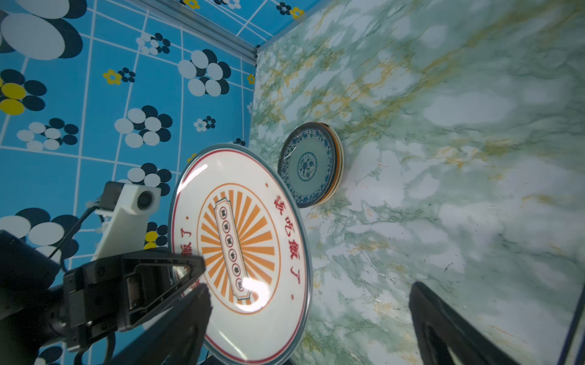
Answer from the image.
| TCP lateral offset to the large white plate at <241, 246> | Left: 5.6 cm |
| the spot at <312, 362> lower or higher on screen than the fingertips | Lower |
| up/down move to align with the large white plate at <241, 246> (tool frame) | Down: 4.1 cm |
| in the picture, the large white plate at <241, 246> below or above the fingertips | Above |
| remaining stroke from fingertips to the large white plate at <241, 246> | 7.2 cm |
